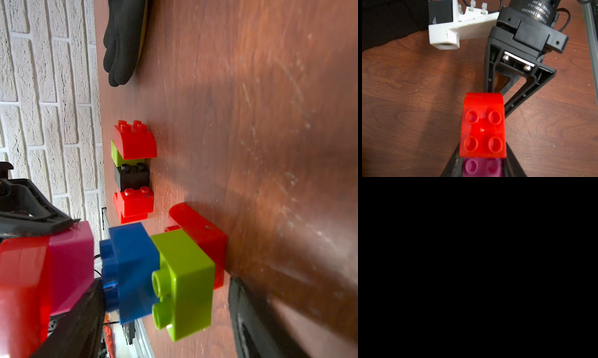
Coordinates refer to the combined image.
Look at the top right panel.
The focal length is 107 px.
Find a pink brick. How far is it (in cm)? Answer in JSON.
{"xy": [482, 167], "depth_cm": 7.0}
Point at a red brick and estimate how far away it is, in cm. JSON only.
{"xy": [483, 126], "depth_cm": 7.2}
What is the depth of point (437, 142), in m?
0.165
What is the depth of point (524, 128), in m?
0.180
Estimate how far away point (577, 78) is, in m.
0.218
